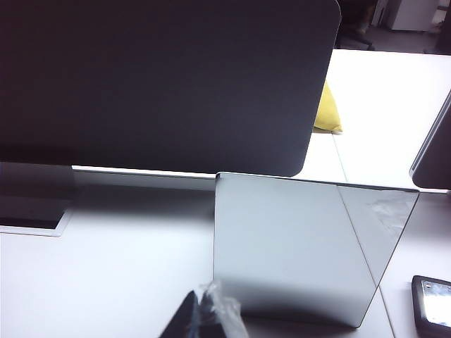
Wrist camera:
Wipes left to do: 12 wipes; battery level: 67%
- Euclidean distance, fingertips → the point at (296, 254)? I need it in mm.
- 279 millimeters
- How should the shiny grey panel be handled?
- Gently, by its edges.
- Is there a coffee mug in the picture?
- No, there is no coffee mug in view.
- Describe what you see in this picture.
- A white work surface holds a grey shiny panel, large dark panels with rounded corners, a small dark-edged device and something yellow partly hidden at the back.
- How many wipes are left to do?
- There are 12 wipes left to do.
